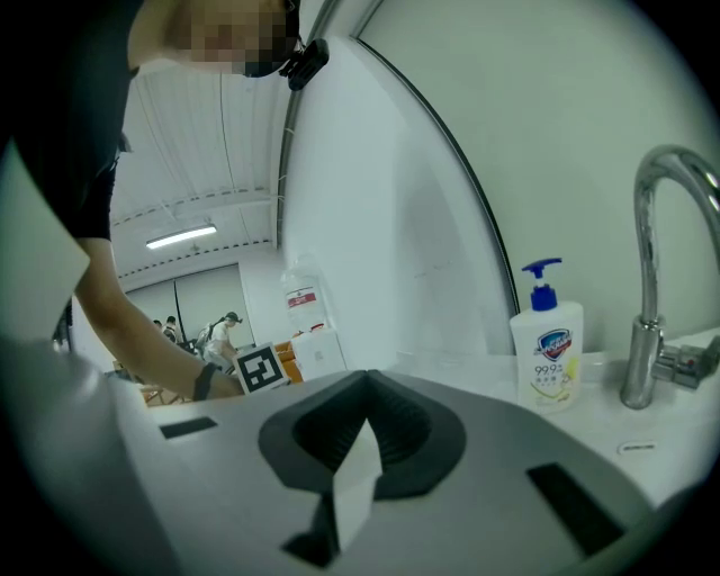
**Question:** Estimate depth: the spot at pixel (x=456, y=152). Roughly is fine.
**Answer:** about 0.39 m

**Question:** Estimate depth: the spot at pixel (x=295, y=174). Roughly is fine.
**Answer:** about 1.45 m

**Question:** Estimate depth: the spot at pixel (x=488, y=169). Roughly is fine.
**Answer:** about 0.32 m

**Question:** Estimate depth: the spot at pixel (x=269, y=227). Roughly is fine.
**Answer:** about 3.30 m

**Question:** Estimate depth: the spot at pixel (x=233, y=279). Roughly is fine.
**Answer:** about 3.56 m

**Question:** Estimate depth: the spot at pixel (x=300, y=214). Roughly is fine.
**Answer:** about 1.44 m

